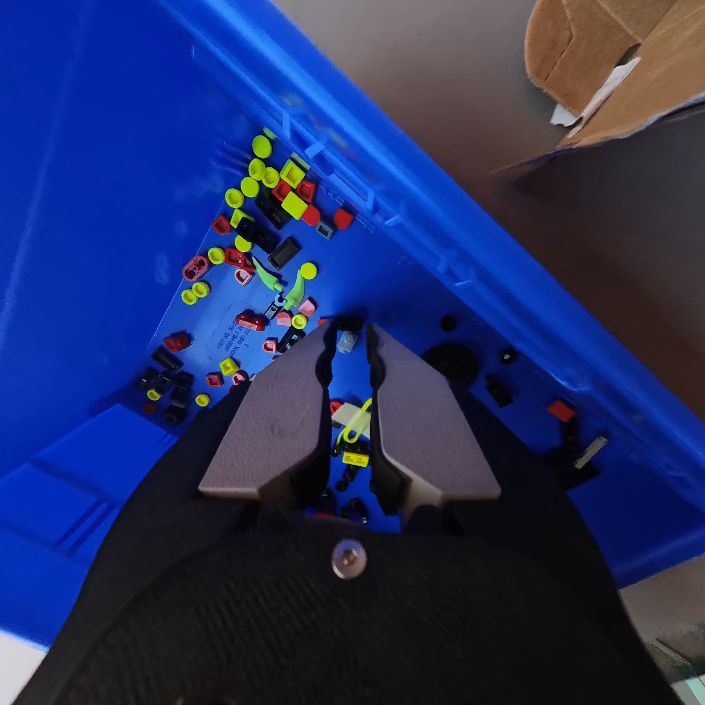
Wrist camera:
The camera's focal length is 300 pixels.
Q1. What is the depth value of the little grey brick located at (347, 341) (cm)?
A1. 15.8

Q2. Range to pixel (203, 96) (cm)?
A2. 9.1

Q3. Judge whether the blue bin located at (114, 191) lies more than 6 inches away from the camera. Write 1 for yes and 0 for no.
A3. 0

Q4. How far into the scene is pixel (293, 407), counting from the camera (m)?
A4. 0.085

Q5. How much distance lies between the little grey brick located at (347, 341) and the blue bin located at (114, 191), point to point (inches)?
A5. 4.2

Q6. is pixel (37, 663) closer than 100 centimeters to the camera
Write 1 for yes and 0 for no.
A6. 1

